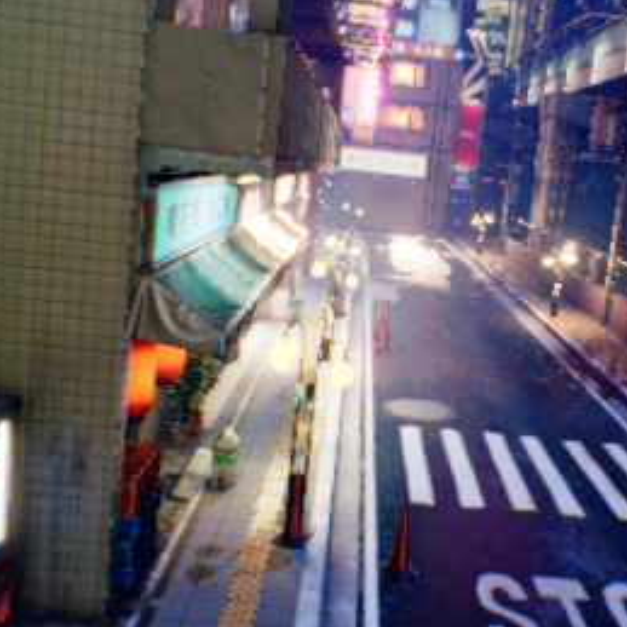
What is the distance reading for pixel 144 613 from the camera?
7.78 m

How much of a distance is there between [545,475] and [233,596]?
20.1 ft

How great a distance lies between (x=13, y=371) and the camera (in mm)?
7326

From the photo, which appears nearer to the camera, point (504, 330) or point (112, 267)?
point (112, 267)

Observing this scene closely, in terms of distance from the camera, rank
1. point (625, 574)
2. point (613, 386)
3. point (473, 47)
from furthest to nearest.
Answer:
point (473, 47), point (613, 386), point (625, 574)

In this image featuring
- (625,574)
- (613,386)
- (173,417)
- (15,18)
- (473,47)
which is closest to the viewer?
(15,18)

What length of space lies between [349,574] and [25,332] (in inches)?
174

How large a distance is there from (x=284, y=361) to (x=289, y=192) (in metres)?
10.5

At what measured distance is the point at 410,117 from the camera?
51.7 meters

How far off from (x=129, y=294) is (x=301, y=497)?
3466 mm

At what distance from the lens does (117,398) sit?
7.31 metres

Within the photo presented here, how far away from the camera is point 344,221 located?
53319mm

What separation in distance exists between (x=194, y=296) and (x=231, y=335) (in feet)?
2.30

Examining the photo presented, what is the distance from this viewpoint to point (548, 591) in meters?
8.87

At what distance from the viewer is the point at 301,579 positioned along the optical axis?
8.48 m

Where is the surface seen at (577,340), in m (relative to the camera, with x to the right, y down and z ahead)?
(7.73, 0.74, 21.78)

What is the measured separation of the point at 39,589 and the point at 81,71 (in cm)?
471

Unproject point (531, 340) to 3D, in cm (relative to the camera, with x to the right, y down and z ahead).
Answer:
(650, 74, 2226)

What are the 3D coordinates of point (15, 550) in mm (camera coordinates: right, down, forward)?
(-2647, 2129, 7662)

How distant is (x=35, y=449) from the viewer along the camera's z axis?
7457mm

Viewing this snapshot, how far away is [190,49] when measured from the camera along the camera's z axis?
22.0ft

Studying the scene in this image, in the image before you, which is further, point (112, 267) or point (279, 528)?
point (279, 528)

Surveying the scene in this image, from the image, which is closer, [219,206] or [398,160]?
[219,206]
